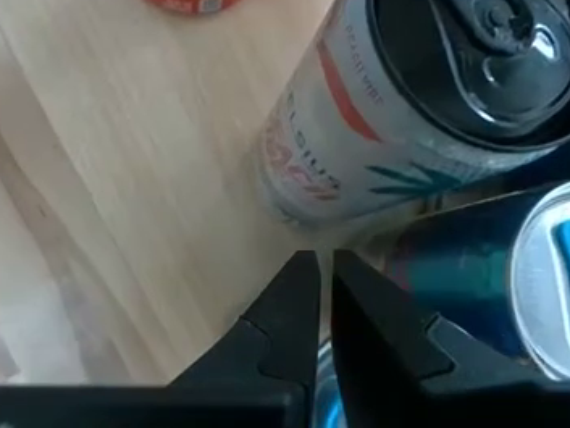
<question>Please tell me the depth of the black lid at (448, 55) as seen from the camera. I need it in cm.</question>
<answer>9.8 cm.</answer>
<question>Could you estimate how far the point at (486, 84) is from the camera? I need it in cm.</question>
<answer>9.8 cm.</answer>
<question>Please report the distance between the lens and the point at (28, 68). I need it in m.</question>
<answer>0.229 m.</answer>
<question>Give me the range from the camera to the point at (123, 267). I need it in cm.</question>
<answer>27.0 cm.</answer>
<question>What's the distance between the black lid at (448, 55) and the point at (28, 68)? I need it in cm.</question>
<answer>19.8 cm.</answer>
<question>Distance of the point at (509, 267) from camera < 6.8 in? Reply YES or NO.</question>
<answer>YES.</answer>
